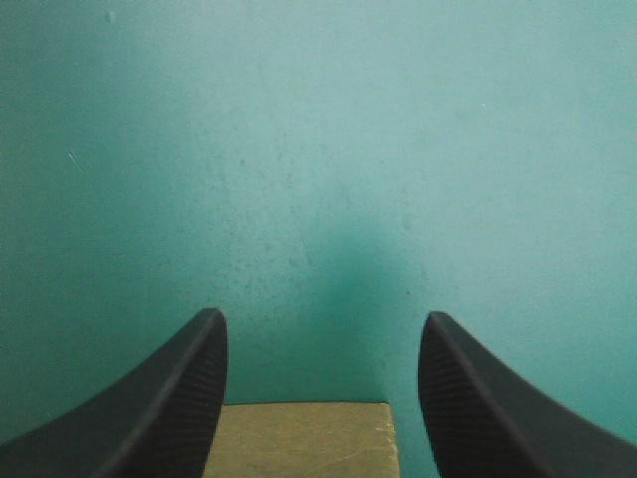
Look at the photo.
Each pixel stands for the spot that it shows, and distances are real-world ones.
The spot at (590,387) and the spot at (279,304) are 18.0 centimeters apart.
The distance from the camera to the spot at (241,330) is 29.4 centimeters.
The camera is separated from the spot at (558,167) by 28.2 centimeters.
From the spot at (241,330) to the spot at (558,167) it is 20.7 centimeters.
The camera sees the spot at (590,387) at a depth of 27.5 centimeters.
